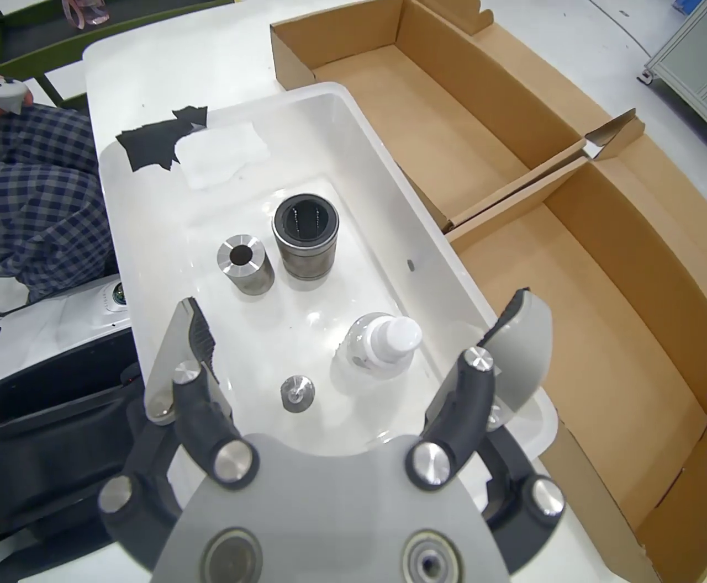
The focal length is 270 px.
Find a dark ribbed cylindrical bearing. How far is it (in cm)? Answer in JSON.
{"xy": [305, 221], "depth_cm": 23.0}
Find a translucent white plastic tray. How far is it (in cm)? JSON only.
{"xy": [261, 152], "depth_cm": 24.3}
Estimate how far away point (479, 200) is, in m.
0.304
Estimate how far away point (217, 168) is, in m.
0.236
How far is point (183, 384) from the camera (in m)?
0.079
